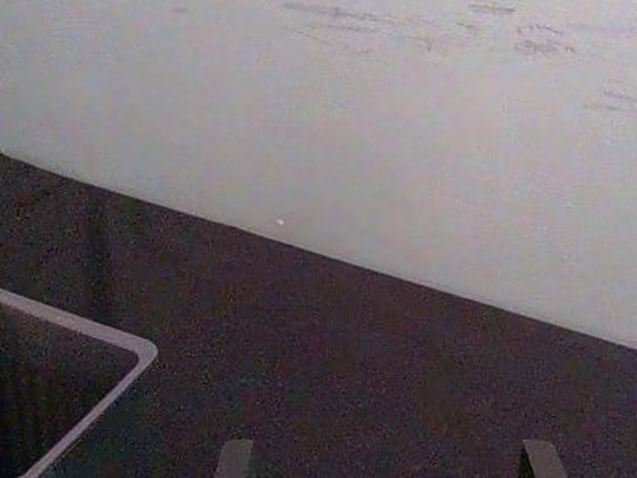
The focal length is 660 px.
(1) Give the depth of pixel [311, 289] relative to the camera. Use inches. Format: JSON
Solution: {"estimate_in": 16.4}
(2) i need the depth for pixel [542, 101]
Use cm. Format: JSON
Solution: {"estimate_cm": 37.1}
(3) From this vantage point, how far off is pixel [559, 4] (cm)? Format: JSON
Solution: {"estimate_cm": 34.6}
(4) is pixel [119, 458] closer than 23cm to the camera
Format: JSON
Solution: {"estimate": true}
